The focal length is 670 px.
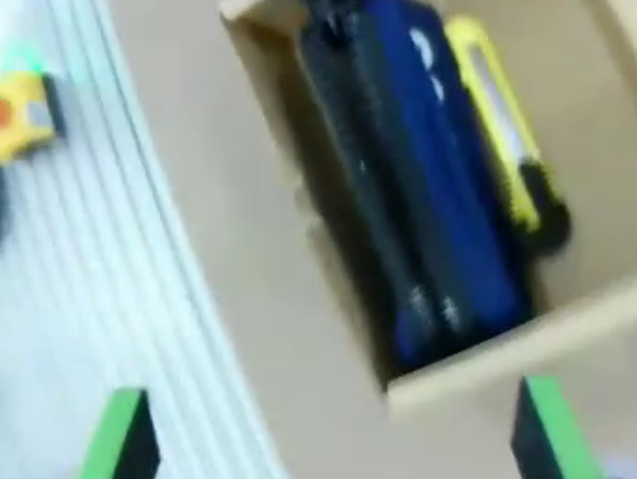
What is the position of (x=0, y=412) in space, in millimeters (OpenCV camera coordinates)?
(-408, 227, 789)

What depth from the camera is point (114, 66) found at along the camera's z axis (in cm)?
67.9

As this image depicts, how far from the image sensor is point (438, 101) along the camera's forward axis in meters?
0.324

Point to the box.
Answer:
(557, 319)

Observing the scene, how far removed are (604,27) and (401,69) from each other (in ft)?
0.456

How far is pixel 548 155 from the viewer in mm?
373

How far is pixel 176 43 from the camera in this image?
47.6 centimetres

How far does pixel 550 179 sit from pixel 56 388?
1.994 feet

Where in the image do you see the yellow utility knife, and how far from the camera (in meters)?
(501, 125), 0.379 meters

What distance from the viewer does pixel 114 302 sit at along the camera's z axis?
0.691m

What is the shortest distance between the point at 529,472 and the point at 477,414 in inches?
10.76

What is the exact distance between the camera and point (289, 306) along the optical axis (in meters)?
0.448

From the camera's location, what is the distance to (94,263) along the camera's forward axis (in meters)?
0.702

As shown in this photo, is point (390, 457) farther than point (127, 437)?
Yes

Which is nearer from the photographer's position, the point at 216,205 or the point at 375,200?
the point at 375,200

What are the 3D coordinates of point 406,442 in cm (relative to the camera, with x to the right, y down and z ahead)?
(5.6, 13.0, 41.9)

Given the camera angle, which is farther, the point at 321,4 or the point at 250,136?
the point at 250,136

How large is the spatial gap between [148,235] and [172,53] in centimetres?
24.2

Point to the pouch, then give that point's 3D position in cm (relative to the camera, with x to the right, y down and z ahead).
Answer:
[408, 181], at (4.1, -2.6, 30.8)

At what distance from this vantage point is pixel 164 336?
66.5 centimetres
